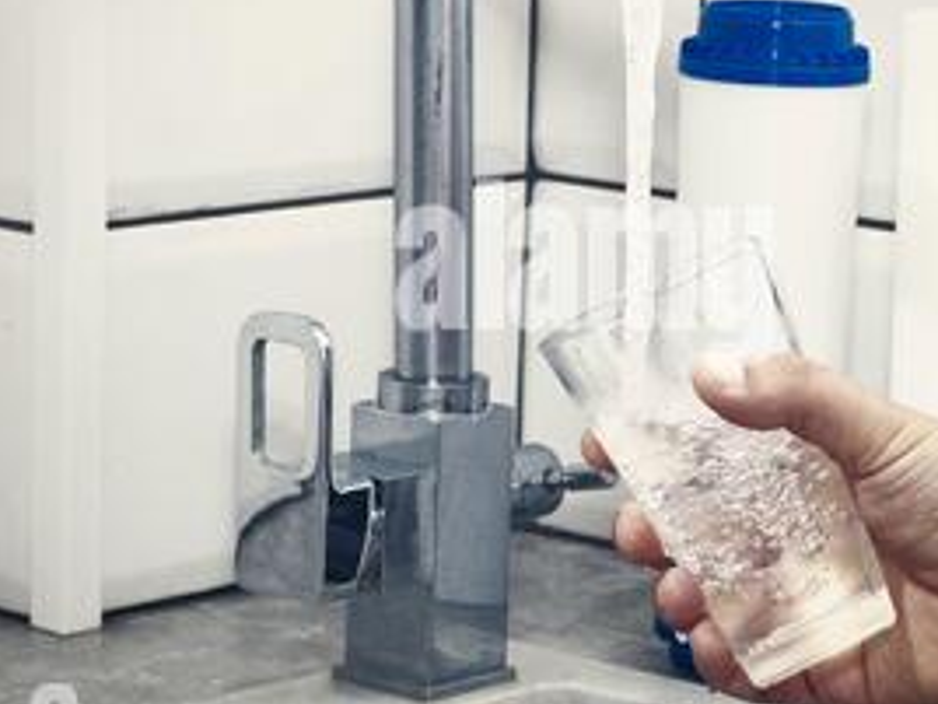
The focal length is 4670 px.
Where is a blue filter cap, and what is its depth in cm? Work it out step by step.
Pixel: (775, 43)
Edges: (684, 40), (866, 47)
Size in pixels = sqrt((866 - 684)**2 + (47 - 40)**2) = 182 px
True size ~ 6.5 cm
Distance from the camera = focal length * true size / size in pixels = 4670 * 6.5 / 182 = 166.8 cm
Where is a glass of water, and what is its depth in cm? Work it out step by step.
Pixel: (722, 467)
Edges: (635, 295), (827, 656)
Size in pixels = sqrt((827 - 635)**2 + (656 - 295)**2) = 409 px
True size ~ 13.0 cm
Distance from the camera = focal length * true size / size in pixels = 4670 * 13.0 / 409 = 148.4 cm
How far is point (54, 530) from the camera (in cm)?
171.4
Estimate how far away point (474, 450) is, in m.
1.664
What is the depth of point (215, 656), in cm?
171.7
